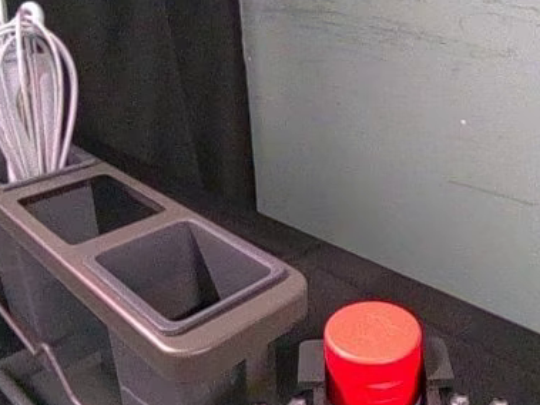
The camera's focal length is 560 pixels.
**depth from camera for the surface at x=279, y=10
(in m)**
0.880

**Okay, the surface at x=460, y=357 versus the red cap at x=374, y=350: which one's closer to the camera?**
red cap at x=374, y=350

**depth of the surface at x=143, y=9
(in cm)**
89.2

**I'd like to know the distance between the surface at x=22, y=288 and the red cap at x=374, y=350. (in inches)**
10.2

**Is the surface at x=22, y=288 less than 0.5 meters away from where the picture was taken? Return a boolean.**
True

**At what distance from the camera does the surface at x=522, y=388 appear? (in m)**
0.373

